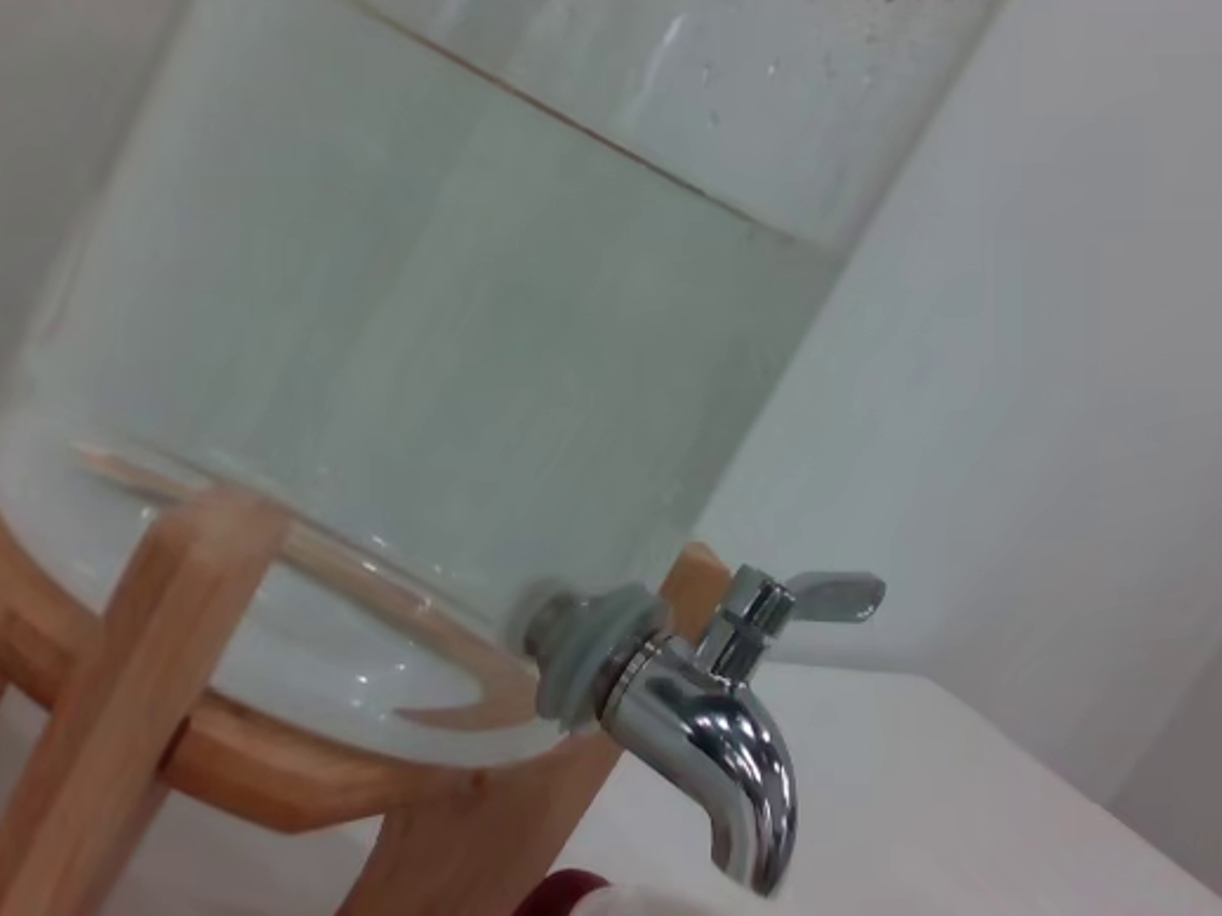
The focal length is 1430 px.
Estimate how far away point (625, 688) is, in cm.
27.0
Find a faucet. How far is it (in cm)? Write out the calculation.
Pixel: (674, 702)
Edge pixels: (524, 631), (770, 718)
Size in pixels = sqrt((770 - 524)^2 + (718 - 631)^2) = 261 px
Real size: about 4.9 cm
Distance = focal length * real size / size in pixels = 1430 * 4.9 / 261 = 26.8 cm
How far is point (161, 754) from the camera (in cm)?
23.6
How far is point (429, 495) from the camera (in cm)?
27.1
